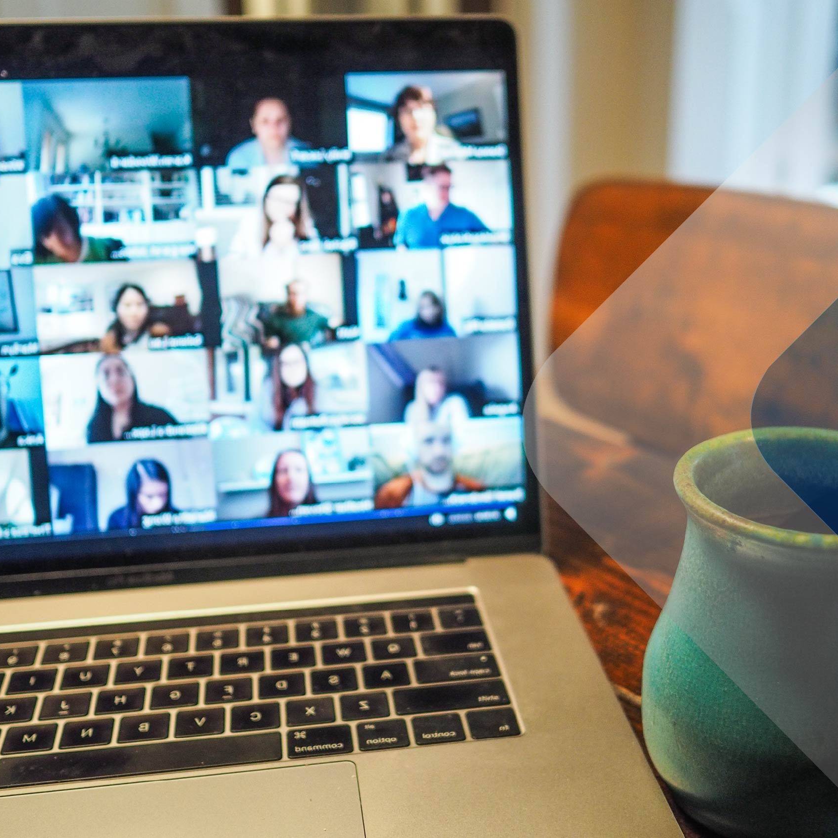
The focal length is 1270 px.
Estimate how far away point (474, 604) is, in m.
0.508
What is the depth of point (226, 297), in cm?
51.4
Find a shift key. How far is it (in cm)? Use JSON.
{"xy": [450, 697], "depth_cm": 45.3}
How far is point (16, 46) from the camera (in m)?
0.491
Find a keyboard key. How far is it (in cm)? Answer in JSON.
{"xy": [135, 759], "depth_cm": 42.0}
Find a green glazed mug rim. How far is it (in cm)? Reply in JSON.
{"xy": [798, 537], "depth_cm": 34.9}
